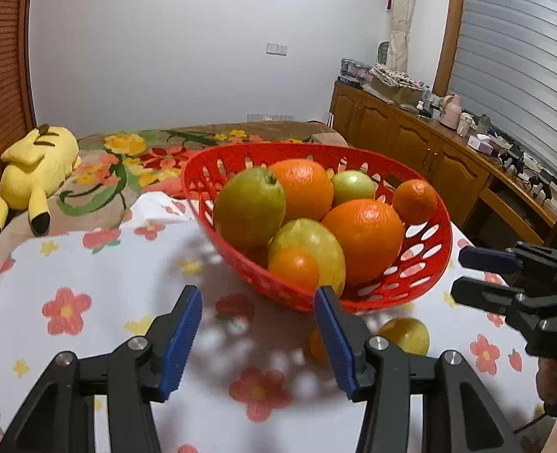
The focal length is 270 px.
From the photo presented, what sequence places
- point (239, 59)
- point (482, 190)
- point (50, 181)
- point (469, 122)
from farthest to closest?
point (239, 59)
point (469, 122)
point (482, 190)
point (50, 181)

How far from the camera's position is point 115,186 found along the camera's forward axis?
2.531 feet

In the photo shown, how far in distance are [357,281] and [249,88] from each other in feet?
6.625

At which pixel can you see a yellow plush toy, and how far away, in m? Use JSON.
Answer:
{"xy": [36, 168], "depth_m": 0.516}

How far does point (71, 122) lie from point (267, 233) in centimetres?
213.0

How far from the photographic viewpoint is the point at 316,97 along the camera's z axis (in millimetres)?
2129

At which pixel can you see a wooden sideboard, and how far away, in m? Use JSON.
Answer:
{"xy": [433, 161], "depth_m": 1.351}

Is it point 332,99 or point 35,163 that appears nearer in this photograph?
point 35,163

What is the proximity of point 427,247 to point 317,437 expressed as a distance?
18.9 centimetres

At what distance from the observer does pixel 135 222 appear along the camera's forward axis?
1.684 ft

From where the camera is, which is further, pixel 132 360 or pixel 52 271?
pixel 52 271

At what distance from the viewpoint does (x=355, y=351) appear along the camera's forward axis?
0.242ft

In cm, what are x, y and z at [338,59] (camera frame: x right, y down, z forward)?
(55.1, -145.2, 194.1)

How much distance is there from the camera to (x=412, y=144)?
1.479m

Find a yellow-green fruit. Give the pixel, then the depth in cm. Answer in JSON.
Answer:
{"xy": [405, 336], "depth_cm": 17.4}

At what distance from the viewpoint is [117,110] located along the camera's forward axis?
1557mm

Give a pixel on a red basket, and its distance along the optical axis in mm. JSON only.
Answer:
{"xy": [427, 258], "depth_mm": 210}

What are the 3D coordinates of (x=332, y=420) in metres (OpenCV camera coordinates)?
(0.043, 0.145, 0.156)

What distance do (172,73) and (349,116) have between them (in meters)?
1.433

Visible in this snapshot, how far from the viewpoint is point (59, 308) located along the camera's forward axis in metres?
0.171

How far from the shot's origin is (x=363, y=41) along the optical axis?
186.9 centimetres

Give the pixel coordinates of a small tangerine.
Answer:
[317,346]
